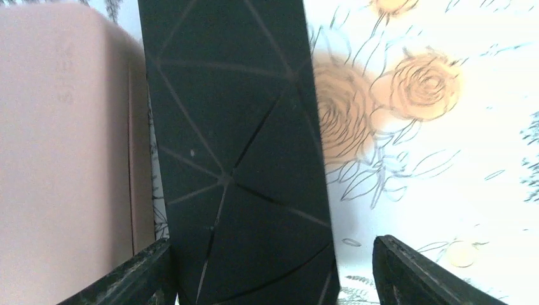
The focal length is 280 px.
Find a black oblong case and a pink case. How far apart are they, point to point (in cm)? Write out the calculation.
Black oblong case: at (231, 82), depth ~ 8.0 cm
Pink case: at (77, 209), depth ~ 8.9 cm
Gap across the image ~ 6.4 cm
Depth gap = 8.9 - 8.0 = 0.9 cm
Distance = sqrt(gap across the image**2 + depth gap**2) = sqrt(6.4**2 + 0.9**2) = 6.5 cm
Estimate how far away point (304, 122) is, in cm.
7.9
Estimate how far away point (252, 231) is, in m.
0.081
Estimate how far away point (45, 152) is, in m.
0.090
